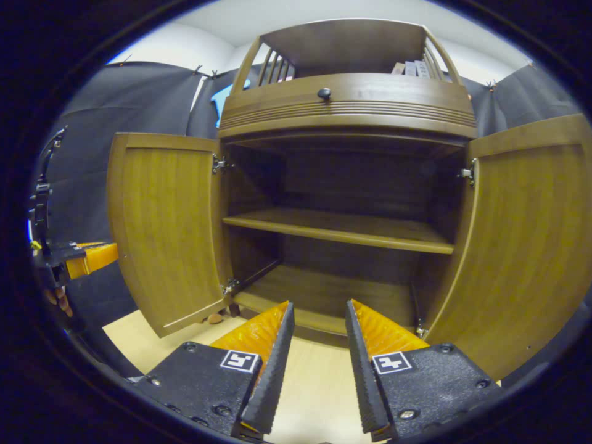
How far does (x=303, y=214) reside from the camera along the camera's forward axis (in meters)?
0.557

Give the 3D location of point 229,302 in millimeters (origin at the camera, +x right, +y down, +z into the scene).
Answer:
(-215, 279, 543)

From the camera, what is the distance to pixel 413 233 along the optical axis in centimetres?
37.2

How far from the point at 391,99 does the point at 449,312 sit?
0.455 m

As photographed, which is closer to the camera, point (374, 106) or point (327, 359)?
point (374, 106)

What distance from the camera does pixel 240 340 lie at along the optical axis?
0.095 metres

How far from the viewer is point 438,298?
29.7cm

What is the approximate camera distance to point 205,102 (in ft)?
3.030

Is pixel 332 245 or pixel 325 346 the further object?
pixel 332 245

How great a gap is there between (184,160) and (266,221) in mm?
251

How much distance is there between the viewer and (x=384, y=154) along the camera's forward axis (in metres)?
0.561

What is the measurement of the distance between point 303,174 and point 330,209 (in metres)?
0.185

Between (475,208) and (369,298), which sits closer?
(475,208)

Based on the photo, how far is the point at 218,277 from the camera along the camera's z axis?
1.664 ft

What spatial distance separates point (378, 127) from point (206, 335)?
29.13 inches

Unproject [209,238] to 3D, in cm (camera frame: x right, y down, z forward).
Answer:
(-22.2, 4.8, 47.1)

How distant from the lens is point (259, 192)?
2.110 feet
